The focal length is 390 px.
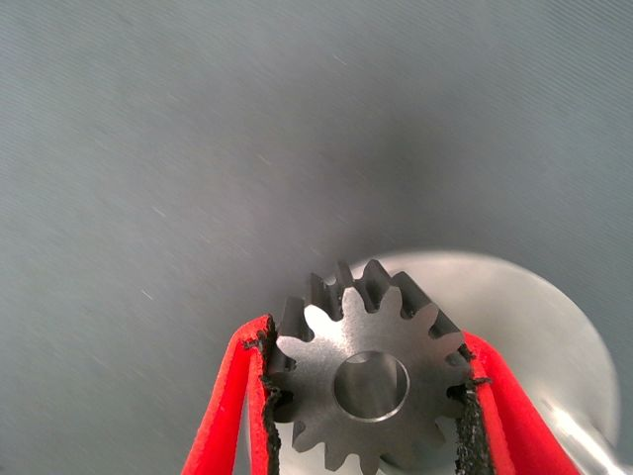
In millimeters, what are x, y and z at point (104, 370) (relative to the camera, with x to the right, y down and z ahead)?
(-79, 47, 137)

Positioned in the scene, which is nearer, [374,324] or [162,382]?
[374,324]

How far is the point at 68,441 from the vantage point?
14.3 centimetres

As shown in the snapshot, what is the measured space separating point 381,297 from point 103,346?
11.0cm

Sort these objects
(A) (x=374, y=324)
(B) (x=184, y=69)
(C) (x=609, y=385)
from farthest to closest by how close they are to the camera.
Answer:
(C) (x=609, y=385)
(B) (x=184, y=69)
(A) (x=374, y=324)

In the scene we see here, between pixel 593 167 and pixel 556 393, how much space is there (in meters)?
0.081

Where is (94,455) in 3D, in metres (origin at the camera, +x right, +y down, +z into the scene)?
(-0.087, 0.082, 0.145)

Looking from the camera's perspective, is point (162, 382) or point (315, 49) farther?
point (162, 382)

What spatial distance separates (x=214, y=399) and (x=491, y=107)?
115 millimetres

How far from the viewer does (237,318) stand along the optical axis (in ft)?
0.442

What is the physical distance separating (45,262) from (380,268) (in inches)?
4.49

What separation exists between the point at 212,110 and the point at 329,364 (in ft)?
0.282

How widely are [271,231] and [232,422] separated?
0.070 meters

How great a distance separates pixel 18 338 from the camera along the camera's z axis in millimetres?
134

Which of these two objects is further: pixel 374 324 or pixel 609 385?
pixel 609 385

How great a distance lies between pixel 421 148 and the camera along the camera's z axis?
0.124 metres

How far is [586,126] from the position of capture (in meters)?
0.124

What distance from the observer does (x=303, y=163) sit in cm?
12.4

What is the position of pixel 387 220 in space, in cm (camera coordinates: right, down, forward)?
(2.1, -0.7, 12.9)

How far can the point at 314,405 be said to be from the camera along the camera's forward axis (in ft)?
0.257

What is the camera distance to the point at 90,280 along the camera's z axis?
13.0 centimetres

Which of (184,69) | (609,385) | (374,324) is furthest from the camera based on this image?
(609,385)

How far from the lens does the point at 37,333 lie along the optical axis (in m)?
0.134
